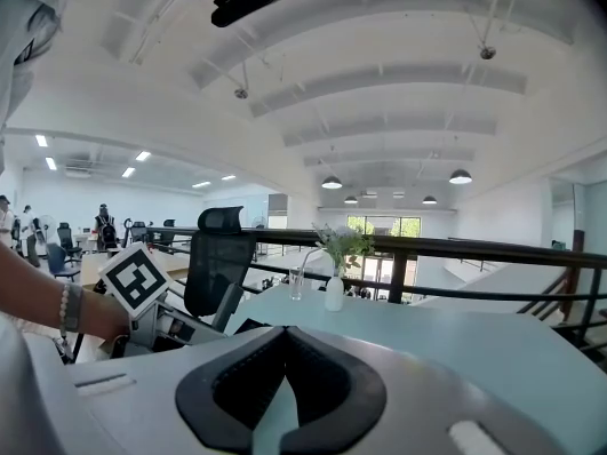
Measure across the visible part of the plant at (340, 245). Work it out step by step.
Real span ≈ 18.3 cm
Edges: (323, 249), (372, 239)
Apparent span = √((372 - 323)² + (249 - 239)²) = 50 px
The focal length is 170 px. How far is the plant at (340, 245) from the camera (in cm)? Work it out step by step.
Distance from the camera = focal length × real span / apparent span = 170 × 18.3 / 50 = 62.2 cm
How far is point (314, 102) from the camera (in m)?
3.095
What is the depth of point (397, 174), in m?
5.074
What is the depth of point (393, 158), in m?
4.296
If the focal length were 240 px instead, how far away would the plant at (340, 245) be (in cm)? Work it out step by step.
Distance from the camera = focal length × real span / apparent span = 240 × 18.3 / 50 = 87.8 cm
